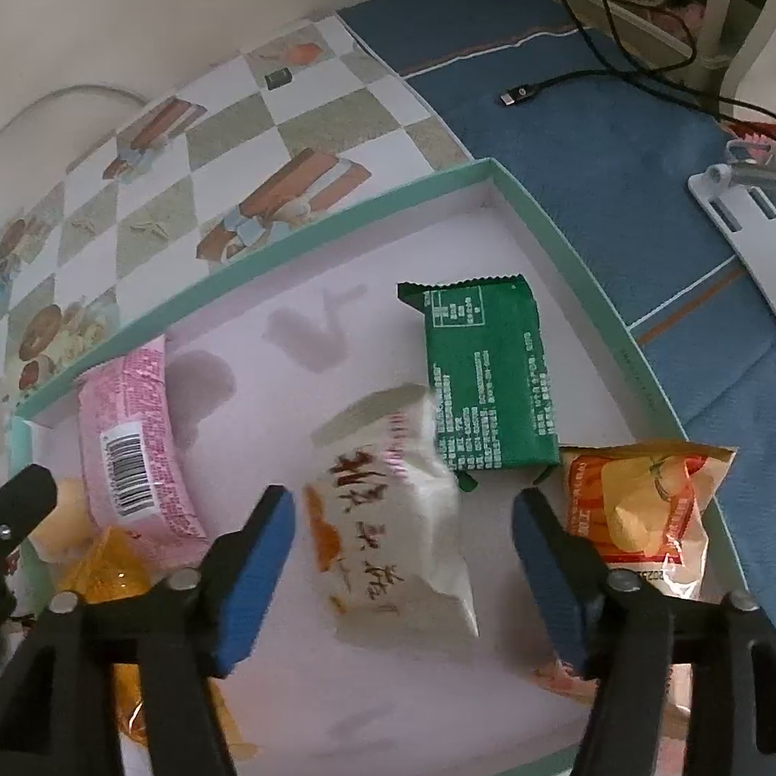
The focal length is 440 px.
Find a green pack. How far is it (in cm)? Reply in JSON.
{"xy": [484, 334], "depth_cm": 15.0}
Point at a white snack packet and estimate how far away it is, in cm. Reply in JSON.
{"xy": [400, 546], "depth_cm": 12.8}
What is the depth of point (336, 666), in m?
0.14
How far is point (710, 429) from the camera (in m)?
0.15
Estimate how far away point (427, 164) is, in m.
0.21
